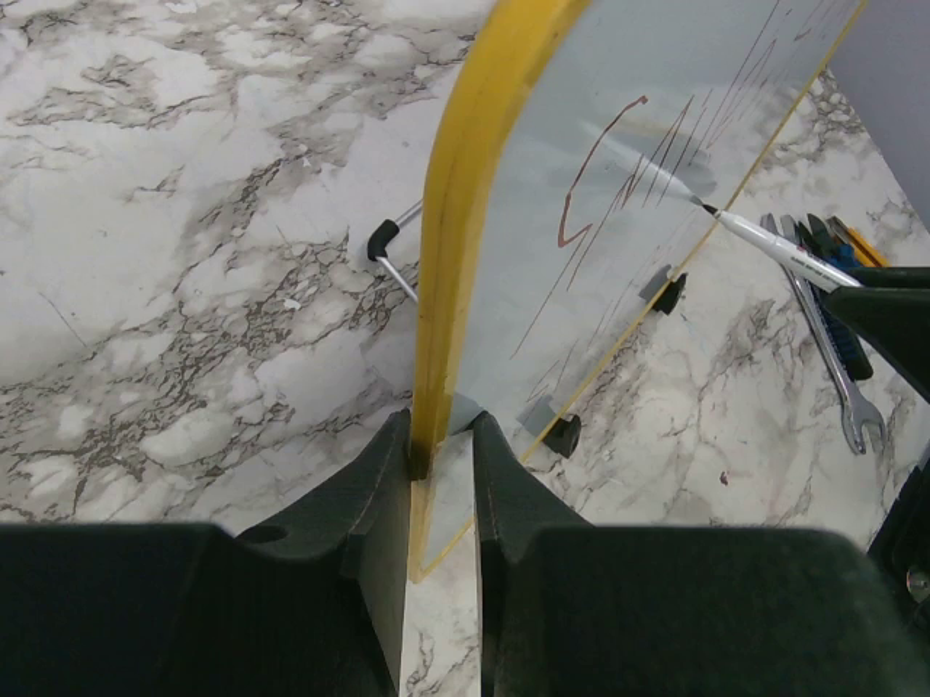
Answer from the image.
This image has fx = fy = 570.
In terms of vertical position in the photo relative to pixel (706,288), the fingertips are further down.
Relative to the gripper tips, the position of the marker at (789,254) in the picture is higher.
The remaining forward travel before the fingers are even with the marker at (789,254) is 5 in.
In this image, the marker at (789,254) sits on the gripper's right.
